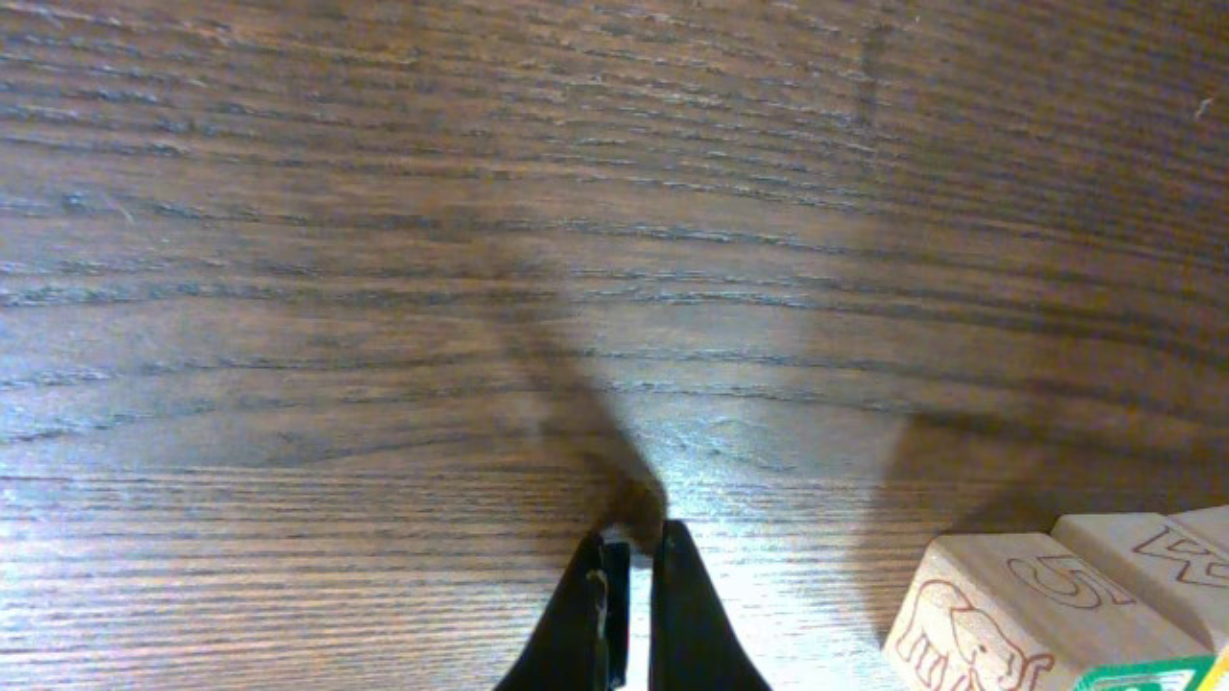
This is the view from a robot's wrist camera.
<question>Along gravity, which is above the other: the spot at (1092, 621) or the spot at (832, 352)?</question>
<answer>spot at (1092, 621)</answer>
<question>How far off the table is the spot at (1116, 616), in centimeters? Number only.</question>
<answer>2.1</answer>
